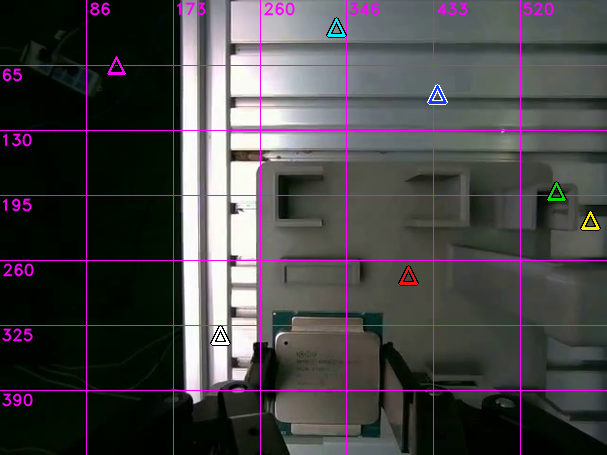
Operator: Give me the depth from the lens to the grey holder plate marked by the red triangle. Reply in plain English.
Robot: Depth: 0.278 metres.
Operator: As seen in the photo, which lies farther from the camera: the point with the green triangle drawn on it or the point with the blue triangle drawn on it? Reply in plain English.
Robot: Farther: the point with the blue triangle drawn on it
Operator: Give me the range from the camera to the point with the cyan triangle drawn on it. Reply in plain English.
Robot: Looks like 0.278 metres.
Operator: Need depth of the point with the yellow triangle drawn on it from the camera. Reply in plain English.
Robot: Roughly 0.279 metres from the viewpoint.
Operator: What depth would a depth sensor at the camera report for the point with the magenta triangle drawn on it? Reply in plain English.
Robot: That's 1.093 metres.
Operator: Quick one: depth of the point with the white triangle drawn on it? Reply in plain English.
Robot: Close to 0.291 metres.
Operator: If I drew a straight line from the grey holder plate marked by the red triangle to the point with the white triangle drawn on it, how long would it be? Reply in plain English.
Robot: Somewhere around 0.150 metres.
